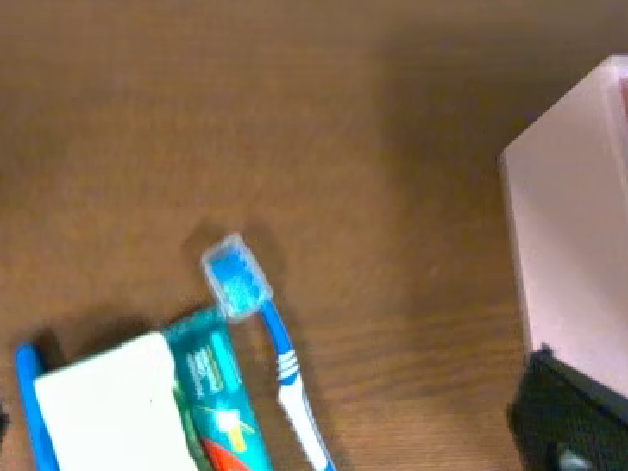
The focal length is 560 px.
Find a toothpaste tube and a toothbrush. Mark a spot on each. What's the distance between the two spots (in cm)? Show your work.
Toothpaste tube: pixel (209, 375), depth ≈ 25.2 cm
Toothbrush: pixel (232, 270), depth ≈ 27.0 cm
Gap in the image plane ≈ 4.6 cm
Depth gap = 27.0 - 25.2 = 1.8 cm
Distance = √(gap in the image plane² + depth gap²) = √(4.6² + 1.8²) = 4.9 cm
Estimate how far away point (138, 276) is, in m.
0.280
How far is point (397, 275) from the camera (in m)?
0.285
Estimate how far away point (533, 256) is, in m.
0.275
